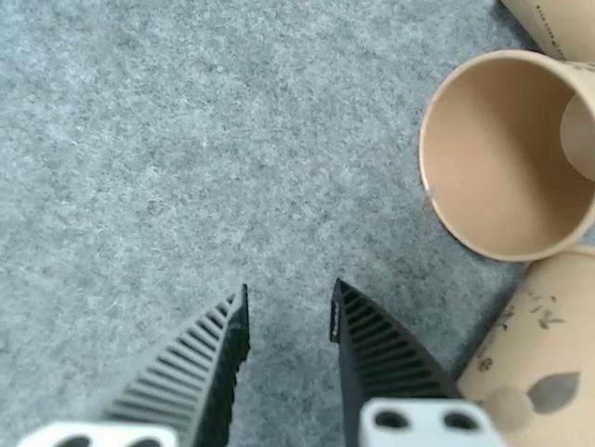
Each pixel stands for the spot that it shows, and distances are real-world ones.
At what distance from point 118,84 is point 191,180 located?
62 millimetres

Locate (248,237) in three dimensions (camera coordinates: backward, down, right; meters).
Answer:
(-0.185, 0.008, -0.017)

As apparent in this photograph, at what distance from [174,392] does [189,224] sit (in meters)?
0.105

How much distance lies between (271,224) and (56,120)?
115mm

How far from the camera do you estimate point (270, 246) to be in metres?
0.185

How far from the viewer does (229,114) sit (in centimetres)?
19.9

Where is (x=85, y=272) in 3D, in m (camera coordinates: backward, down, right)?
(-0.183, 0.023, -0.087)

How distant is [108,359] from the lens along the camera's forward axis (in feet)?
0.572

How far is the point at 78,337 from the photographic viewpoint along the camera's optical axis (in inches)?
7.00

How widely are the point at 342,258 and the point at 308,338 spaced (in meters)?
0.037

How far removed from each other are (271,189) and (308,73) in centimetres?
6.1

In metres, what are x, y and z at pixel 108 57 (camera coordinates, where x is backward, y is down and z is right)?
(-0.208, -0.079, -0.088)

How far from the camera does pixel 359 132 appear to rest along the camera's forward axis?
0.195 metres

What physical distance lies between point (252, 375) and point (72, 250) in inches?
3.74

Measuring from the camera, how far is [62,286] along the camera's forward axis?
0.599ft

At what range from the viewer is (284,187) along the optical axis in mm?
190

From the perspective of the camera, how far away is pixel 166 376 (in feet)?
0.302

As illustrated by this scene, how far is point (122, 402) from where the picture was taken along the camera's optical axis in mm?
84
